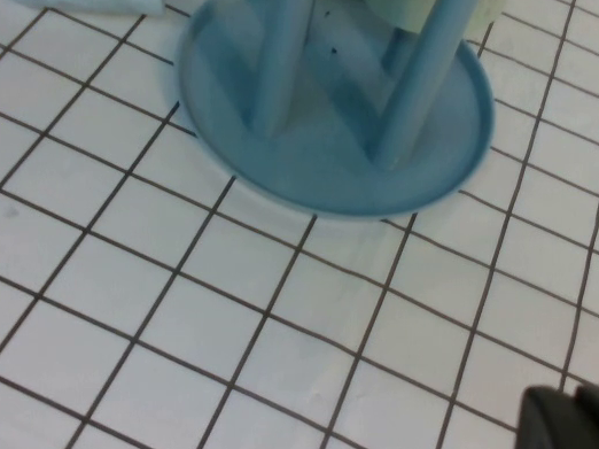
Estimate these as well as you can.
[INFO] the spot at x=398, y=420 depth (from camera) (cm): 32
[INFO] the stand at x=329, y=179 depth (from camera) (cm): 38
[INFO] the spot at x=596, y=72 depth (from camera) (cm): 47
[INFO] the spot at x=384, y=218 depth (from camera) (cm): 37
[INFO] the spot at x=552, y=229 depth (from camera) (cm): 39
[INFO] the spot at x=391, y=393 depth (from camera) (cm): 32
